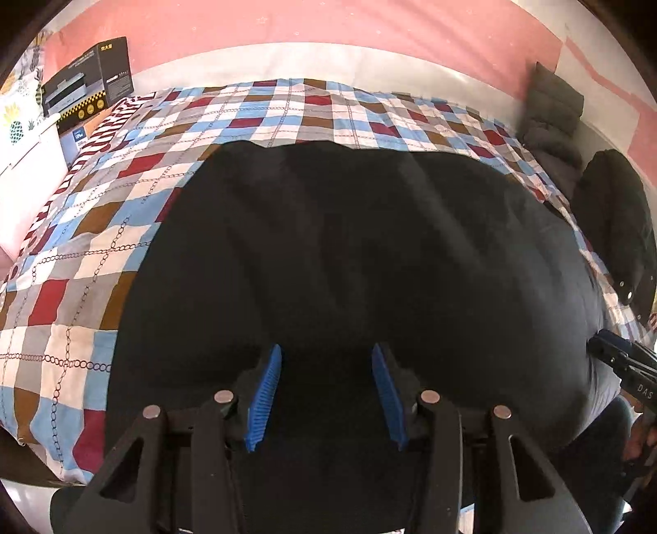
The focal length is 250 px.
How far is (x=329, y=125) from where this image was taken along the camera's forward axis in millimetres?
473

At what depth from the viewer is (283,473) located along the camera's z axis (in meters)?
0.093

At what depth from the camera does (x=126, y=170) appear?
0.316 meters

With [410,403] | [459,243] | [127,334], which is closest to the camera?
[410,403]

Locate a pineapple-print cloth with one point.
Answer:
(17, 119)

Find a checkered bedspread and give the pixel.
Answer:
(81,246)

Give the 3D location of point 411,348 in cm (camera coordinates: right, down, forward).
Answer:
(4.7, 3.5, 12.8)

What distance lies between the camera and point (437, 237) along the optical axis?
0.545ft

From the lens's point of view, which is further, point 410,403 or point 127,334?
point 127,334

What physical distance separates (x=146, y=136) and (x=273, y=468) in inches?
25.18

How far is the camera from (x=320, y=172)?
200 mm

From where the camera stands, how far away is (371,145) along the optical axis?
1.426 ft

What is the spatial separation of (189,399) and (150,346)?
0.130ft

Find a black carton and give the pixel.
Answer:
(94, 78)

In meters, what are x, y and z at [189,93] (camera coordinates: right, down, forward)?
(-0.414, -0.581, 0.527)

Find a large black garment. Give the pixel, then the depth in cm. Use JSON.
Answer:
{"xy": [348, 255], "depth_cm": 15.9}

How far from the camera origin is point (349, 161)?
0.209 meters

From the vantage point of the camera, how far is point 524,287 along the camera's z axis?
14.6 cm

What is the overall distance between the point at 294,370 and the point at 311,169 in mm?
163

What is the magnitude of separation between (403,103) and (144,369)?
894 mm

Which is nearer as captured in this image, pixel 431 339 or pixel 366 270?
pixel 431 339
